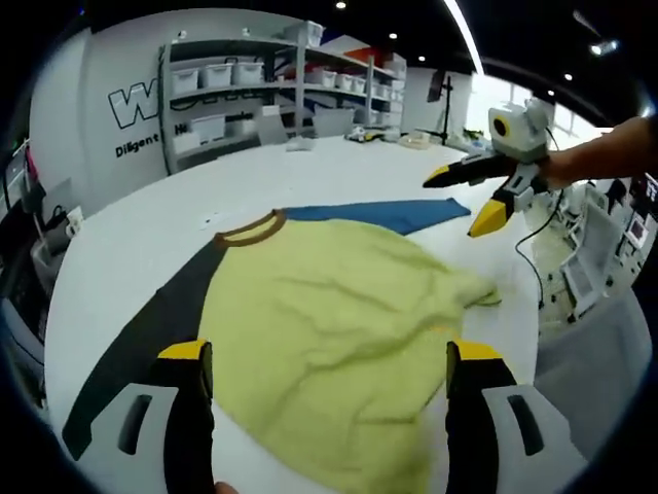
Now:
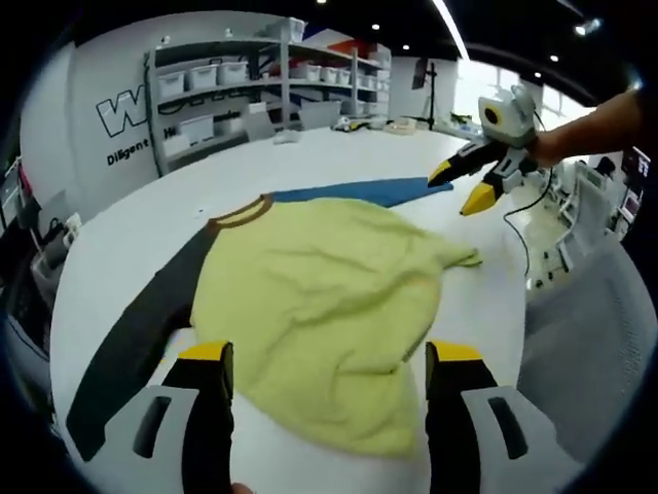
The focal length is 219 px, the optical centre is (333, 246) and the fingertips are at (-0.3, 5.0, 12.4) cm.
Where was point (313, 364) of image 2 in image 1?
[330, 413]
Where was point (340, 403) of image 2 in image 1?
[359, 452]
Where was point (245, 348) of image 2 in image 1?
[257, 390]
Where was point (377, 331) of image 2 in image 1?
[398, 378]
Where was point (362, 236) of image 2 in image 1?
[380, 267]
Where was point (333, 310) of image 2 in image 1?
[352, 354]
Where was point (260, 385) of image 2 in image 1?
[275, 431]
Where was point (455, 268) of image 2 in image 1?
[475, 307]
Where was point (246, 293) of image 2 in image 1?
[256, 327]
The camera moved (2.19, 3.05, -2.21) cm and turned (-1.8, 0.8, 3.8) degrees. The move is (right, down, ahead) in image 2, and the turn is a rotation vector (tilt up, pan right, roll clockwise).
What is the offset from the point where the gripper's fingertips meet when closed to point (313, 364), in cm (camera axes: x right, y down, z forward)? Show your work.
Match in image 1: (330, 413)
Lens distortion: too large to triangulate
Depth ≈ 16.8 cm
Right of the camera ≈ -1.7 cm
Down from the camera ≈ 10.1 cm
Offset = (right, down, depth) − fingertips = (-1.7, 10.1, 16.8) − (-0.3, 5.0, 12.4) = (-1.4, 5.1, 4.4) cm
Would closing now pinch that exact spot? no
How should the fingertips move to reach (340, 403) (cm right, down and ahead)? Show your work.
Match in image 1: (359, 452)
Lens distortion: too large to triangulate
Depth ≈ 14.0 cm
Right of the camera ≈ 0.6 cm
Down from the camera ≈ 12.4 cm
Offset = (right, down, depth) − fingertips = (0.6, 12.4, 14.0) − (-0.3, 5.0, 12.4) = (0.9, 7.4, 1.6) cm
Would closing now pinch that exact spot? no
